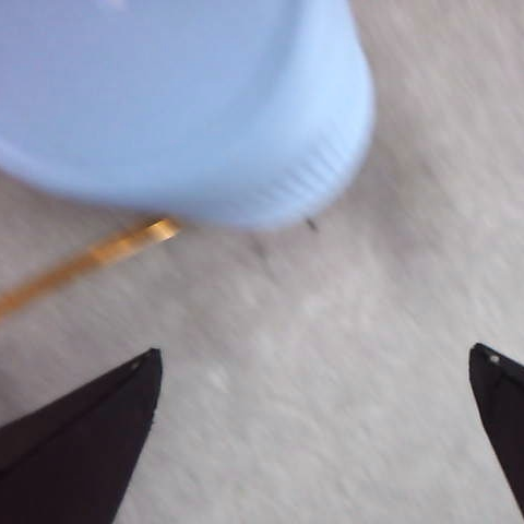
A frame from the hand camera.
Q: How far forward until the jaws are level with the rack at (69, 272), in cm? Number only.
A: 7.2
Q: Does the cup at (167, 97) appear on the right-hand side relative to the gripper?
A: no
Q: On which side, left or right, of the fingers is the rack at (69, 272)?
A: left
